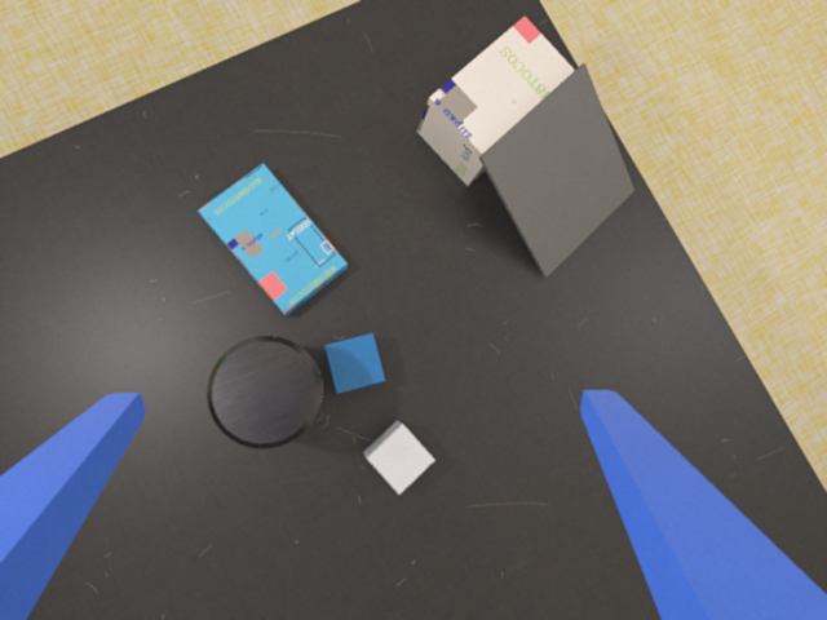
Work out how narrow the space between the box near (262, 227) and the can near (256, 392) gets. 23 millimeters
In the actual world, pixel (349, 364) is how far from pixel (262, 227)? 134 millimeters
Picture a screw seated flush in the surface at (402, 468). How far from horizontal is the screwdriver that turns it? 90°
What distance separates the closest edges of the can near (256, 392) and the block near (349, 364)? 8 millimeters
